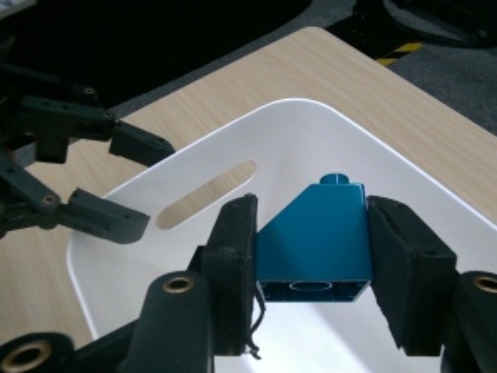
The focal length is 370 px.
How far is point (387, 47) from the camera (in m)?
1.504
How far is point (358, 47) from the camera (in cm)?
149.8
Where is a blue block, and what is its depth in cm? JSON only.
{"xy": [313, 263], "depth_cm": 9.7}
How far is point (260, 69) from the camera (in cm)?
50.2
